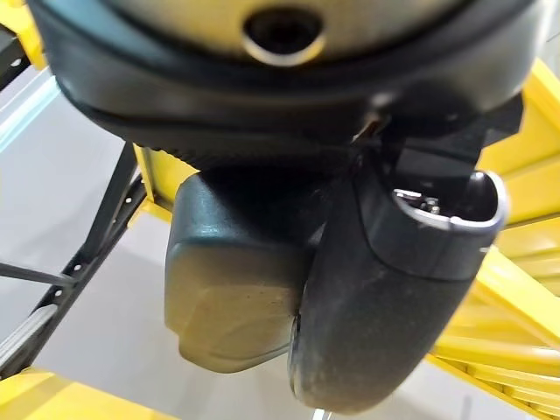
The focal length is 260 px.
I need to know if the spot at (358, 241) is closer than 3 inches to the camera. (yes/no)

yes

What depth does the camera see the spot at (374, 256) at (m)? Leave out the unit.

0.064

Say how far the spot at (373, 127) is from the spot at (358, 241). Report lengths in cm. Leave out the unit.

2.7

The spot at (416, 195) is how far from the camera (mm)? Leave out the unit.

62

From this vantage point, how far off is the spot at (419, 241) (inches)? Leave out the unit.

2.3

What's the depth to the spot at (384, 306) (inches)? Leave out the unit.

2.6

